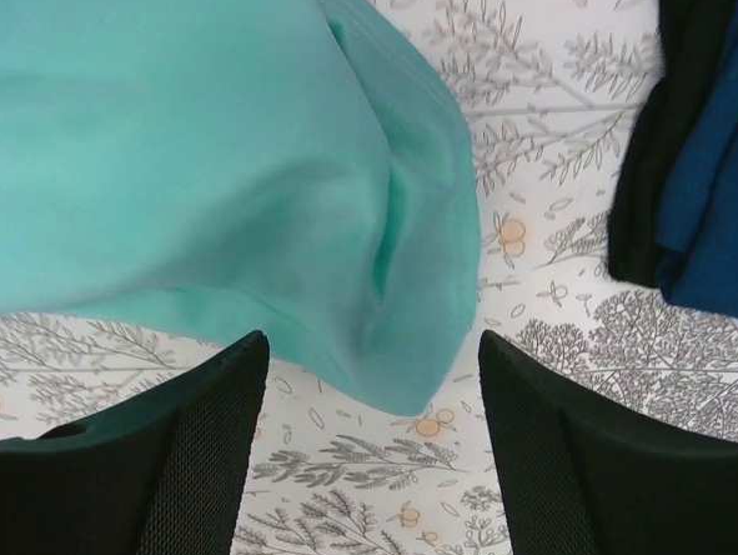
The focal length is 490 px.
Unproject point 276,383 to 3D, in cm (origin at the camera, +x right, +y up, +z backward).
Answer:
(-4.4, -5.1, -23.7)

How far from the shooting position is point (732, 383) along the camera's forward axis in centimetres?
22.8

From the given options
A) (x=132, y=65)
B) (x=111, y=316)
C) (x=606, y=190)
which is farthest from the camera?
(x=111, y=316)

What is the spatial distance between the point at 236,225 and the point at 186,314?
5.6 cm

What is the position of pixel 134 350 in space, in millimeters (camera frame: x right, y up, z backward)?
(-111, -35, -233)

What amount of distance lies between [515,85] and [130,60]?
5.43 inches

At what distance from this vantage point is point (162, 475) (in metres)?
0.08

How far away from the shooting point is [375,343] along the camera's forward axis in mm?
214

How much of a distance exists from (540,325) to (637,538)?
166 mm

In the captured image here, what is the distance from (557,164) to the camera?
19.3 cm

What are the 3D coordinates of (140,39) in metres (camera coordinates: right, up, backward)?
(-0.078, 0.082, -0.168)

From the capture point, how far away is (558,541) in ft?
0.27

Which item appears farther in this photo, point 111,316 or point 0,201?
point 111,316

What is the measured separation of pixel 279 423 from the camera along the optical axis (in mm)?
246

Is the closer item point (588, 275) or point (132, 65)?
point (132, 65)

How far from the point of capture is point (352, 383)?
8.74 inches

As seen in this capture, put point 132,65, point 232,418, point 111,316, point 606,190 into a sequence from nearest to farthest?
1. point 232,418
2. point 132,65
3. point 606,190
4. point 111,316

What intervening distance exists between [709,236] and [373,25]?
0.14 meters

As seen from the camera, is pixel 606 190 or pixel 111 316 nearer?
pixel 606 190

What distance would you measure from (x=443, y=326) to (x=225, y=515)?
12.9cm

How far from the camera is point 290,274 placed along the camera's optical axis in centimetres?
19.9

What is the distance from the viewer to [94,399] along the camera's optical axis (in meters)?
0.24

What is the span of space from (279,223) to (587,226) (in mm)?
126
